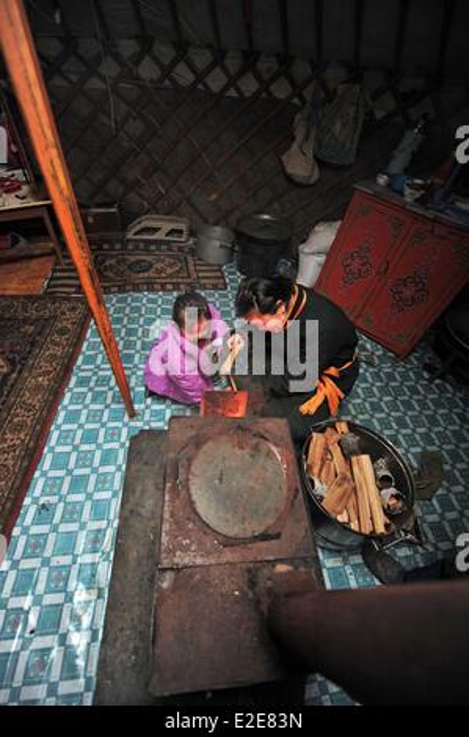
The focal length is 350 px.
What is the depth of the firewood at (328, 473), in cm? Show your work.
Opposite edges: (328, 459), (327, 489)
Physical size ≈ 19.6 cm
Size in the image = √((328 − 327)² + (489 − 459)²) = 30 px
Distance = focal length × physical size / size in the image = 350 × 19.6 / 30 = 228.7 cm
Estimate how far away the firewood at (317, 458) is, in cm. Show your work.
Opposite edges: (320, 432), (312, 477)
Physical size ≈ 30.6 cm
Size in the image = √((320 − 312)² + (477 − 432)²) = 46 px
Distance = focal length × physical size / size in the image = 350 × 30.6 / 46 = 232.8 cm
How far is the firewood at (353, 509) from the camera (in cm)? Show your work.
Opposite edges: (352, 487), (358, 531)
Physical size ≈ 27.5 cm
Size in the image = √((358 − 352)² + (531 − 487)²) = 44 px
Distance = focal length × physical size / size in the image = 350 × 27.5 / 44 = 218.8 cm
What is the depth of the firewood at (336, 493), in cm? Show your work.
Opposite edges: (349, 477), (331, 515)
Physical size ≈ 26.3 cm
Size in the image = √((349 − 331)² + (515 − 477)²) = 42 px
Distance = focal length × physical size / size in the image = 350 × 26.3 / 42 = 219.2 cm
